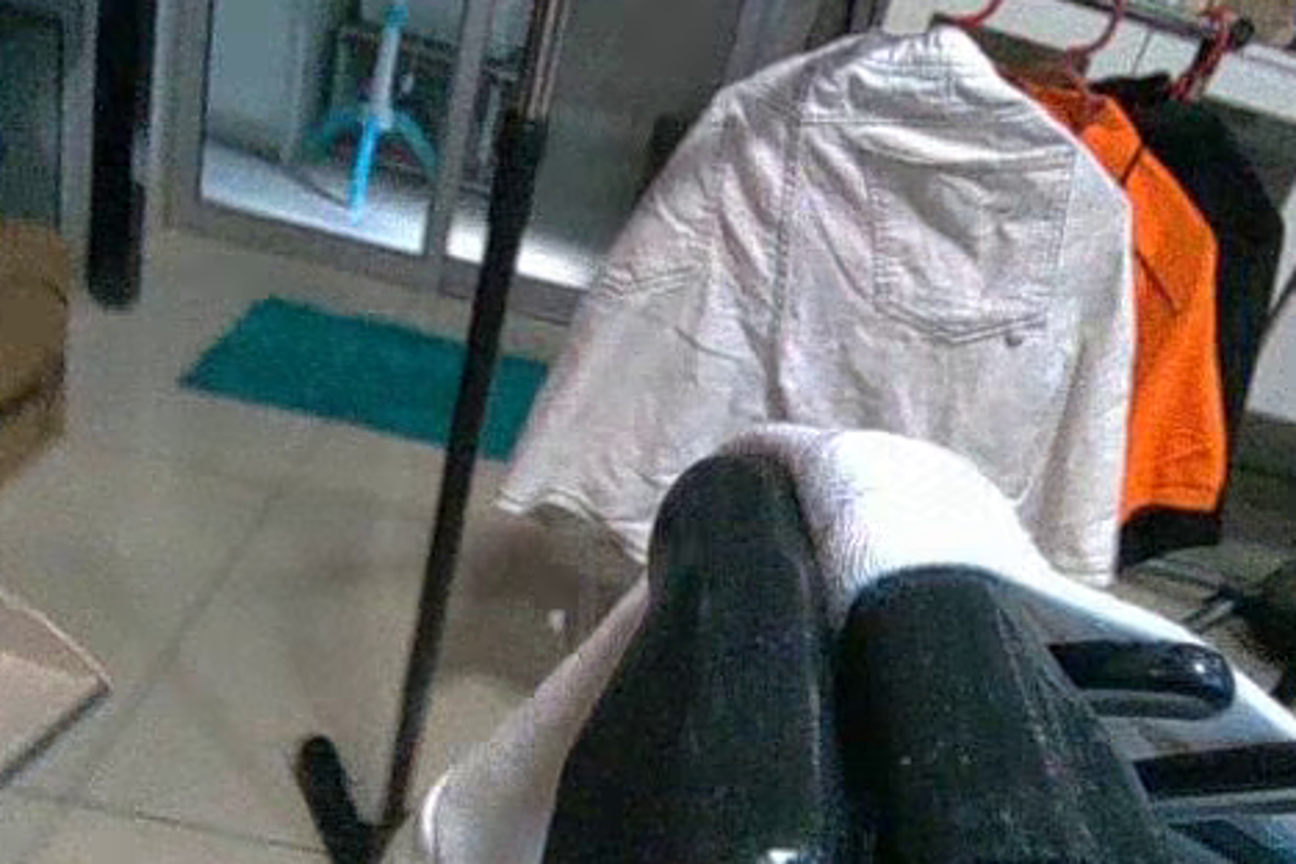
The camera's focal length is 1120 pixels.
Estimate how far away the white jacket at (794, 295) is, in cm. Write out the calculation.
Actual size ≈ 42.8 cm
Endpoints: (592, 287), (1134, 310)
Size in the image = √((1134 − 592)² + (310 − 287)²) = 542 px
Depth = focal length × actual size / size in the image = 1120 × 42.8 / 542 = 88.4 cm
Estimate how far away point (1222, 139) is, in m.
0.950
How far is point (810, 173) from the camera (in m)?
0.889
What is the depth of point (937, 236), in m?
0.870
